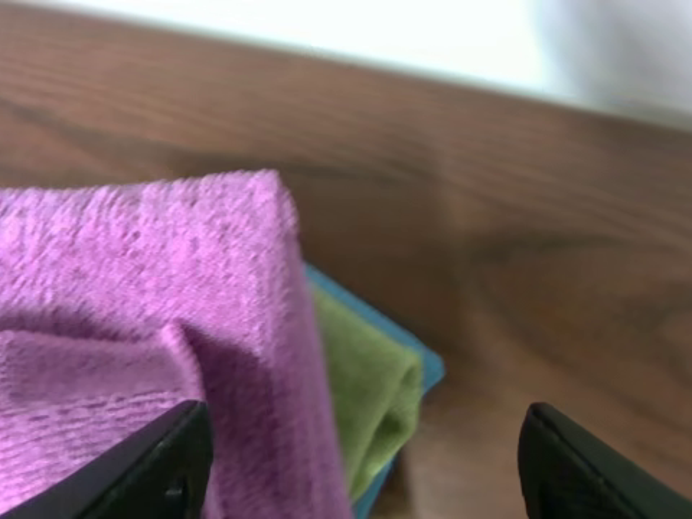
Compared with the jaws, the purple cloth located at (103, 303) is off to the left.
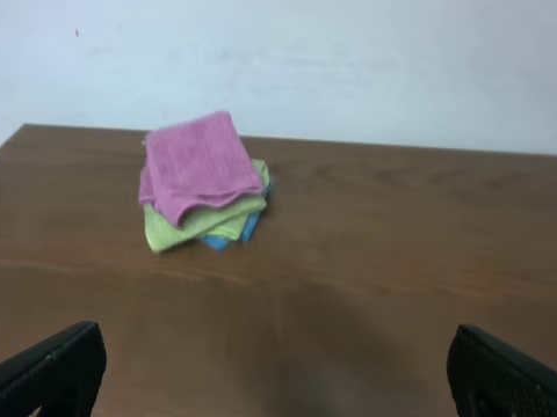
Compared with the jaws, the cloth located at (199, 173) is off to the left.
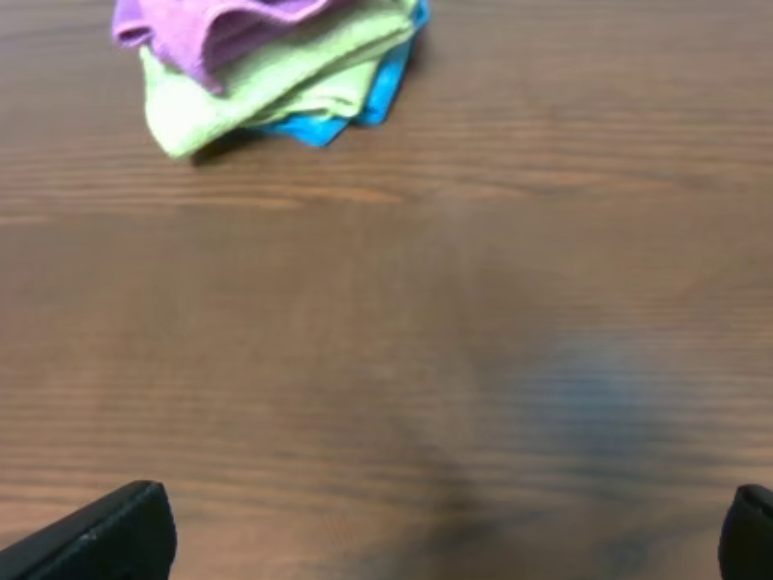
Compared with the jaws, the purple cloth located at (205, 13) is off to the left.
